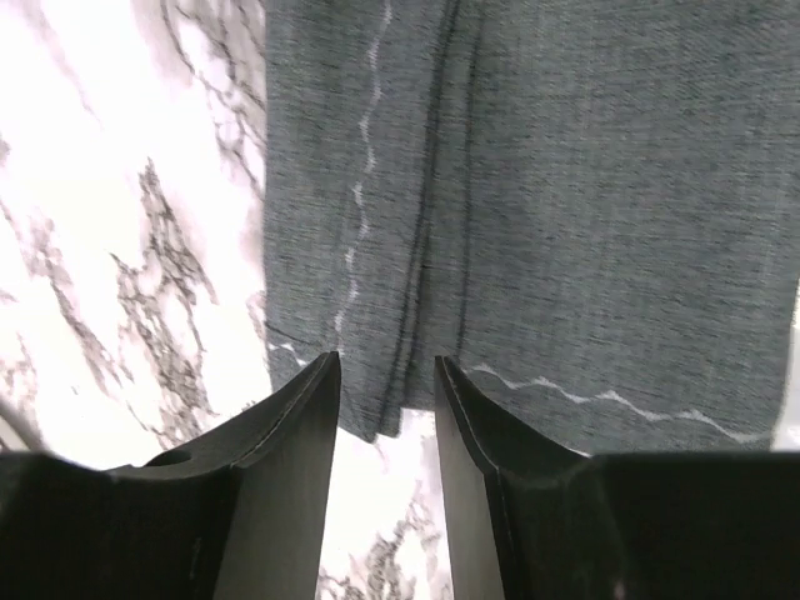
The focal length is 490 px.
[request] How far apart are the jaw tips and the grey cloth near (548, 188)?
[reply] about 76 millimeters
